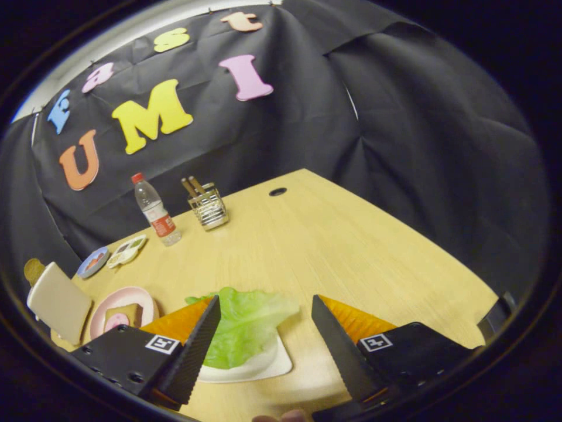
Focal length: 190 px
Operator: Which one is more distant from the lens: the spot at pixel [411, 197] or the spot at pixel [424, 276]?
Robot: The spot at pixel [411, 197].
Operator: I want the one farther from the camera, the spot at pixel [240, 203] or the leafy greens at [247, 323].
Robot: The spot at pixel [240, 203].
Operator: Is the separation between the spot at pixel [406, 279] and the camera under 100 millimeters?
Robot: No.
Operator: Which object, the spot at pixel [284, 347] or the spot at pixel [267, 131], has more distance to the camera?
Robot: The spot at pixel [267, 131].
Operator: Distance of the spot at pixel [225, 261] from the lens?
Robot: ~330 millimeters.
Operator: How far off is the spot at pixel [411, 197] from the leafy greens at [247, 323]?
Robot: ~797 millimeters.
